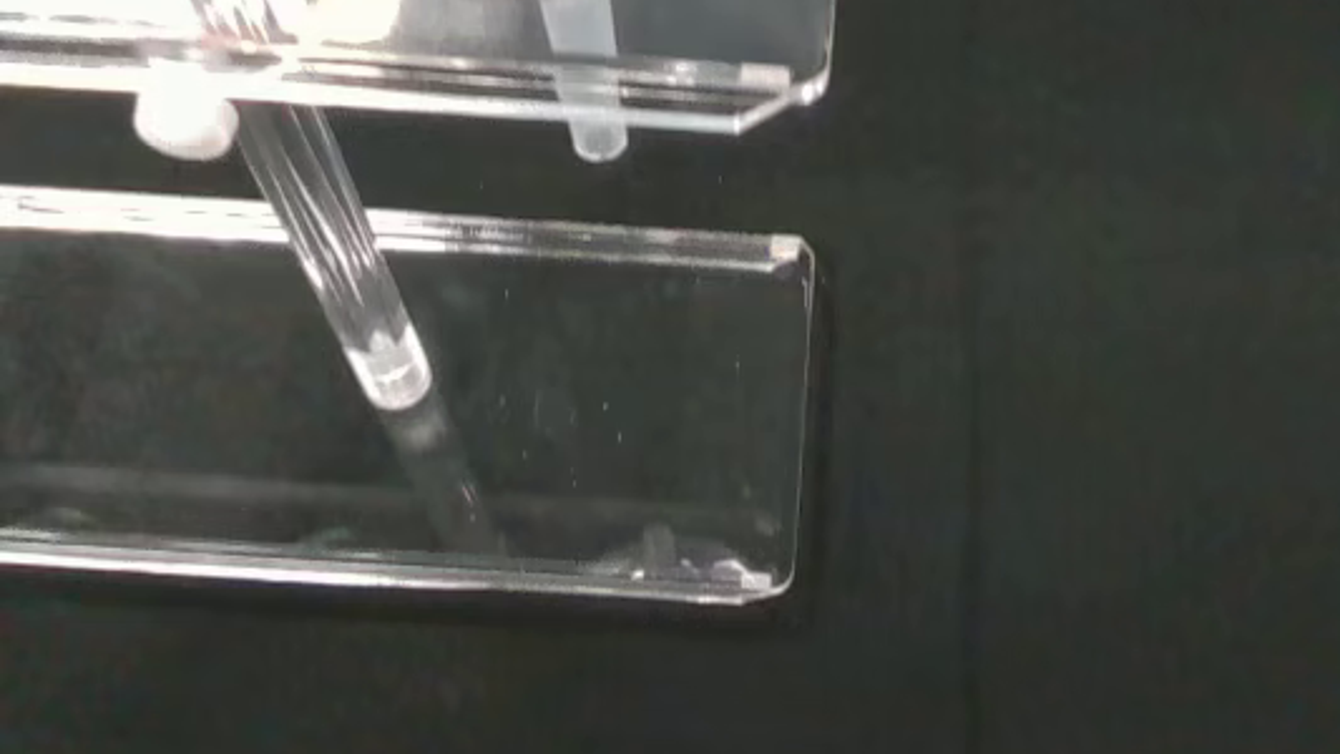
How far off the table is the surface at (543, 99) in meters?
0.180 m
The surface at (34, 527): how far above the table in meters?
0.000 m
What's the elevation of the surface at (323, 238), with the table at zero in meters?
0.084 m
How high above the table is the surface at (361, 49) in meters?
0.183 m
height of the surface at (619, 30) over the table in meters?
0.185 m
